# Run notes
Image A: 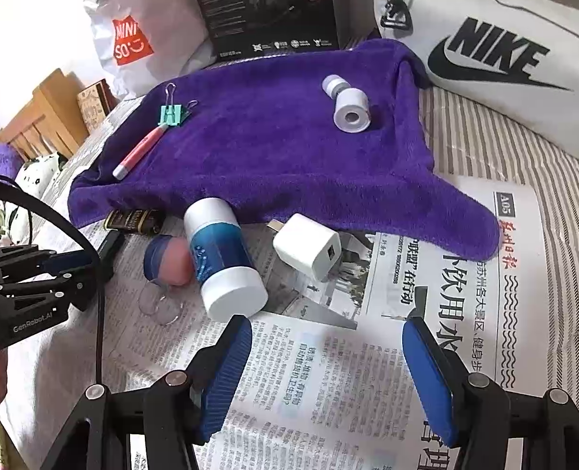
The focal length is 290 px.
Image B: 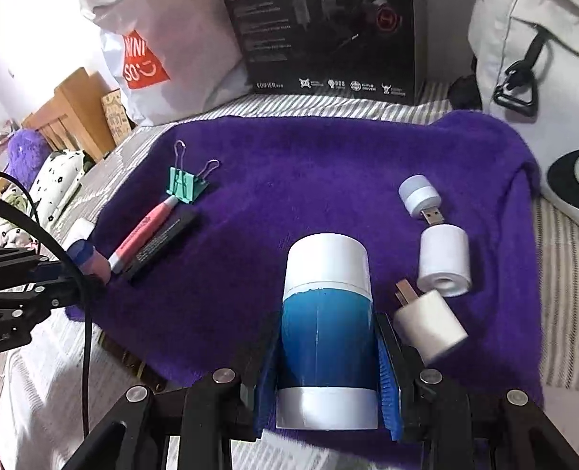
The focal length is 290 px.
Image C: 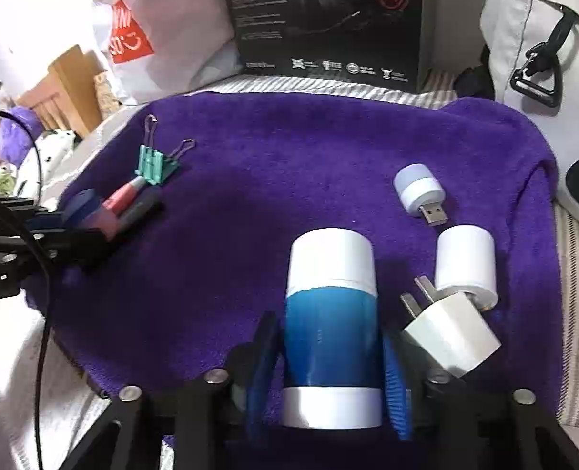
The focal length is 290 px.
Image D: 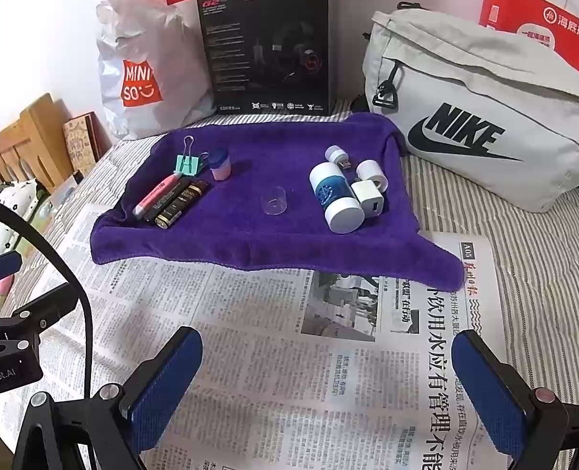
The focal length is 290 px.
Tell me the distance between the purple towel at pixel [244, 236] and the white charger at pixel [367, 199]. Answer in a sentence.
In the real scene, the purple towel at pixel [244, 236] and the white charger at pixel [367, 199] are separated by 122 mm, point to point.
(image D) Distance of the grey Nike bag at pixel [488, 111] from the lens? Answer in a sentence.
From the lens, the grey Nike bag at pixel [488, 111] is about 254 mm away.
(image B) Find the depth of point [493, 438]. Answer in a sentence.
Point [493, 438] sits 52 mm from the camera.
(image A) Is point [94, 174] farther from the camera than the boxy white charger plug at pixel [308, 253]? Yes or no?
yes
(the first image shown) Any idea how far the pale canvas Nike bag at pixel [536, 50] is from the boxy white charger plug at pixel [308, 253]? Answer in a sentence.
As the crow flies, the pale canvas Nike bag at pixel [536, 50] to the boxy white charger plug at pixel [308, 253] is 253 mm.
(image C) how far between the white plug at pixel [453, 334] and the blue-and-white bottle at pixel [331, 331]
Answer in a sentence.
distance from the white plug at pixel [453, 334] to the blue-and-white bottle at pixel [331, 331] is roughly 43 mm
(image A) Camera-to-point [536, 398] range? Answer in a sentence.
The range from the camera to point [536, 398] is 53 mm.
